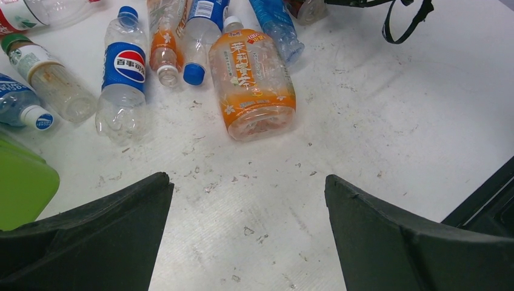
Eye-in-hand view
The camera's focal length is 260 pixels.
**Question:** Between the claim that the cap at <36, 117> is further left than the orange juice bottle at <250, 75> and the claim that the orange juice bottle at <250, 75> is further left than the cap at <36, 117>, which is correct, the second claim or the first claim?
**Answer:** The first claim.

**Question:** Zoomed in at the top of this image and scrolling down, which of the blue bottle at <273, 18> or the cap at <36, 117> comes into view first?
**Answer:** The blue bottle.

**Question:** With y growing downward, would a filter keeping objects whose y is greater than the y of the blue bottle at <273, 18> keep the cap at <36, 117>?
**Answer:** Yes.

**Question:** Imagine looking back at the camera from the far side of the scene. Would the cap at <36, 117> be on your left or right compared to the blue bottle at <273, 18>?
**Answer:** Right.

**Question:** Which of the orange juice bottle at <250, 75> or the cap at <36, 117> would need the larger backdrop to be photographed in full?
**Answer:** The orange juice bottle.

